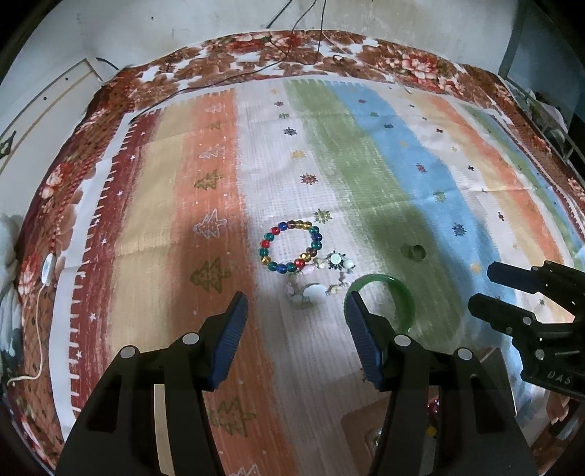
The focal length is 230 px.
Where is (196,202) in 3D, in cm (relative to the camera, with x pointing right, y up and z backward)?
(-12.7, 5.0, -26.3)

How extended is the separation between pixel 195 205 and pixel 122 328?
0.174m

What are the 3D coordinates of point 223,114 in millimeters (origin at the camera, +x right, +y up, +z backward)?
(-141, 249, -371)

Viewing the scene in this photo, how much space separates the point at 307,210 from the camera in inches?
10.36

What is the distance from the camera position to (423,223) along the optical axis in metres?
0.260

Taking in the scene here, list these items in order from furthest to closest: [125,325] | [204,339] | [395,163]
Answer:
1. [395,163]
2. [125,325]
3. [204,339]

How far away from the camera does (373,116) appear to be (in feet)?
1.267

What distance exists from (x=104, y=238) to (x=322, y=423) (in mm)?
347

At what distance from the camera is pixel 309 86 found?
1.438ft

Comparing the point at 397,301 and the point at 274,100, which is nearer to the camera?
the point at 397,301

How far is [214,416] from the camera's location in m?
0.141

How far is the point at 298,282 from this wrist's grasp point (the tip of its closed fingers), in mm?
87

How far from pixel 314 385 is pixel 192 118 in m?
0.482

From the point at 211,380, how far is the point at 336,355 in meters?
0.148

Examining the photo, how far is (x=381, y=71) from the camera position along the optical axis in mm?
558

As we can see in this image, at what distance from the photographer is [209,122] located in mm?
357

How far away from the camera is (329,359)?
0.180 m

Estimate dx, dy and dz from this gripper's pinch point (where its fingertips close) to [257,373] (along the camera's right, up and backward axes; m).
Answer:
(-0.033, -0.078, -0.038)

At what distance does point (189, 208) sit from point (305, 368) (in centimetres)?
22.5

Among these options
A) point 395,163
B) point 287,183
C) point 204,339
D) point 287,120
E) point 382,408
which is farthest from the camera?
point 287,120

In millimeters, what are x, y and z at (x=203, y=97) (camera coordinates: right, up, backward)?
(-217, 336, -413)

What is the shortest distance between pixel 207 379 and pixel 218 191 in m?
0.248

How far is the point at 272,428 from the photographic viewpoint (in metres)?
0.140

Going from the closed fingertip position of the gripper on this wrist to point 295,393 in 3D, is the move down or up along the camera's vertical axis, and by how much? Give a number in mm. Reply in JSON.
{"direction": "down", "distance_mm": 95}

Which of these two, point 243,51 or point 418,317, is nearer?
point 418,317

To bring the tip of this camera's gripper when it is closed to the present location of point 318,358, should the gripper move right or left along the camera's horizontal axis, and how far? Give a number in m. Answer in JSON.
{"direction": "right", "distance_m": 0.020}

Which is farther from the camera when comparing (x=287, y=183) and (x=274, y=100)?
(x=274, y=100)
